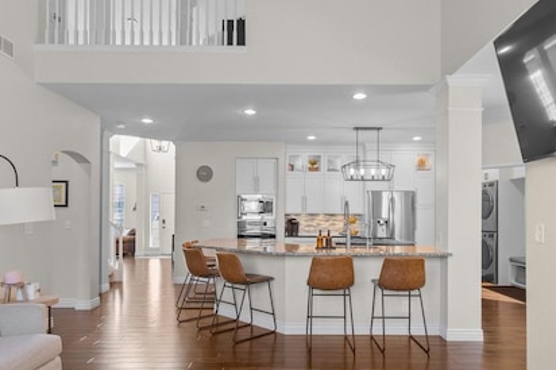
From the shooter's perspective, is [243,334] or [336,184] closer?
[243,334]

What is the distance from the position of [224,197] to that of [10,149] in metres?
4.31

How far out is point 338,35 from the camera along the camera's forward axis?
4445 millimetres

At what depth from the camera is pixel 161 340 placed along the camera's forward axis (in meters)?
4.12

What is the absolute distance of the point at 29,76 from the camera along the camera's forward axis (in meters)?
4.45

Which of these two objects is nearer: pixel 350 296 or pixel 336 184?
pixel 350 296

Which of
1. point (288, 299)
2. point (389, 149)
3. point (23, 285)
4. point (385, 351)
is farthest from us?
point (389, 149)

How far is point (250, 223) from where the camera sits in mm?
8033

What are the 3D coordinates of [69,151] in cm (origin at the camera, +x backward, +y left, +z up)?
(-521, 257, 39)

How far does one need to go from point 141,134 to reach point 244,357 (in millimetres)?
4871

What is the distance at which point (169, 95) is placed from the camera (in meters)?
4.93

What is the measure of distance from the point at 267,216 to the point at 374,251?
375 centimetres

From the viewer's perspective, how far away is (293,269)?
4.55m

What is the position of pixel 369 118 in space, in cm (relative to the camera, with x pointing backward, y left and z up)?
(-592, -131, 94)

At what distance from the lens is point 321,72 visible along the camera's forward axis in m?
4.43

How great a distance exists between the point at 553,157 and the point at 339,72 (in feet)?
7.82

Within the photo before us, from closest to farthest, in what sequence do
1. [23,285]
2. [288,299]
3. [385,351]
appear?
[23,285] < [385,351] < [288,299]

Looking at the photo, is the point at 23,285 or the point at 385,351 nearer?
the point at 23,285

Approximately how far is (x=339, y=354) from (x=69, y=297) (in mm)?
3986

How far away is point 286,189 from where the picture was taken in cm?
807

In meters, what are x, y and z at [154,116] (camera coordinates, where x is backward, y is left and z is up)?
(-6.04, 1.76, 0.96)

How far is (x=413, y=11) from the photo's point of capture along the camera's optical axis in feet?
14.5

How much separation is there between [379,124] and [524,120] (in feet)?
12.0
